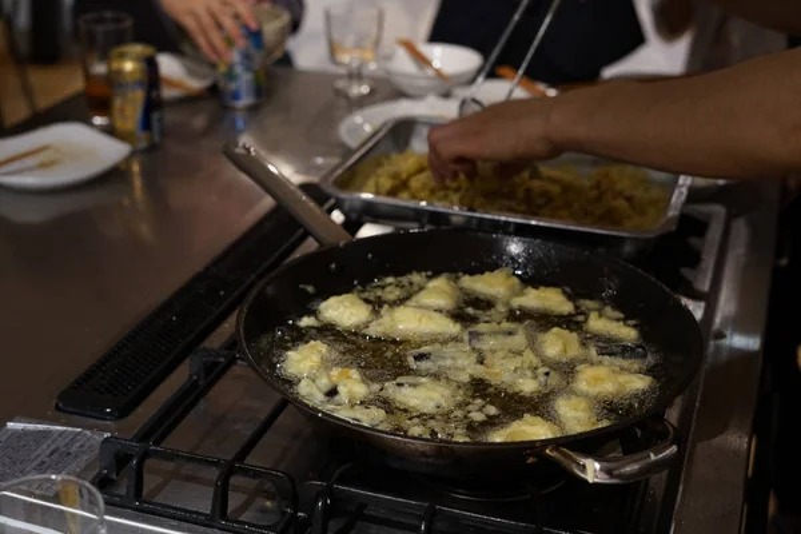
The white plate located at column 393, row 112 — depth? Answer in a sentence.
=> The depth is 5.3 feet.
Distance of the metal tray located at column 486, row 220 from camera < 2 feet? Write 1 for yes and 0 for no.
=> 0
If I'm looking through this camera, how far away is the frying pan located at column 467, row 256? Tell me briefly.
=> About 4.0 feet from the camera.
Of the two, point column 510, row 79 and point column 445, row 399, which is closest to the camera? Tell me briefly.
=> Point column 445, row 399.
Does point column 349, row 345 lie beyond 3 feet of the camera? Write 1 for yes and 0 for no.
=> 1
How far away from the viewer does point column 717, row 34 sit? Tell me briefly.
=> 6.2 feet.
